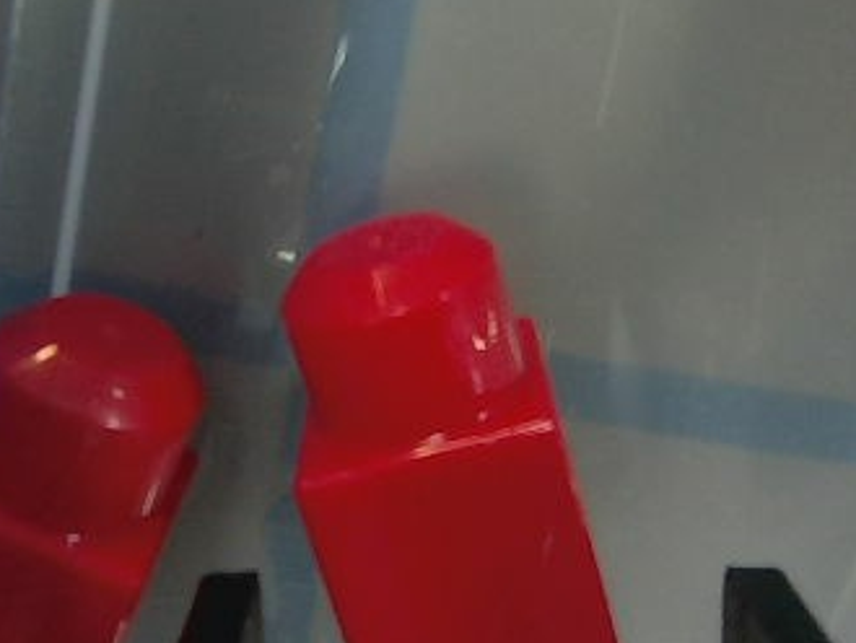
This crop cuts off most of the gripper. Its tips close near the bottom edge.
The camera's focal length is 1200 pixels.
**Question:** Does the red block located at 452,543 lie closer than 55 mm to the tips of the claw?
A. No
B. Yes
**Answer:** B

